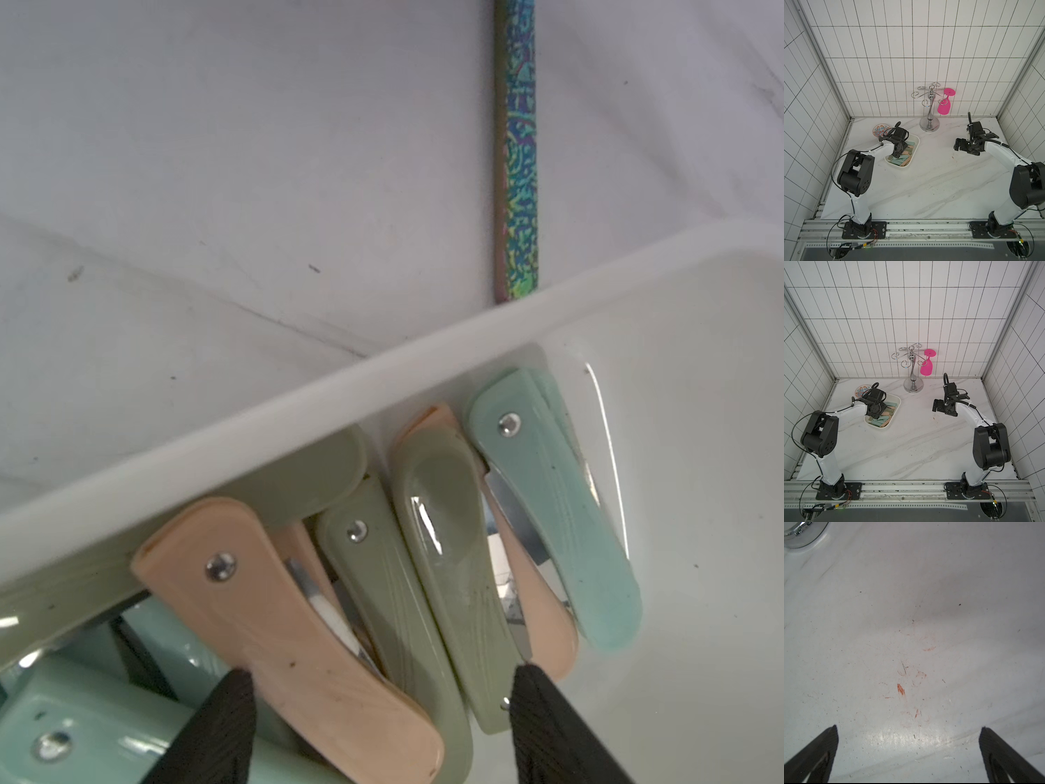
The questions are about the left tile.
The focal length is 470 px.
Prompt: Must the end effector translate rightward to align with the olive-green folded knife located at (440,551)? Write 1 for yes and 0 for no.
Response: 1

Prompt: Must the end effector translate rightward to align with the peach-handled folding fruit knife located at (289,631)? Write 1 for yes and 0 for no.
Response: 0

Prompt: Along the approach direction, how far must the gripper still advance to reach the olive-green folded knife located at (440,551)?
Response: 3.4 cm

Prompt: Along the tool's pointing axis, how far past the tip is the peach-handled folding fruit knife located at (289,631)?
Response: 0.7 cm

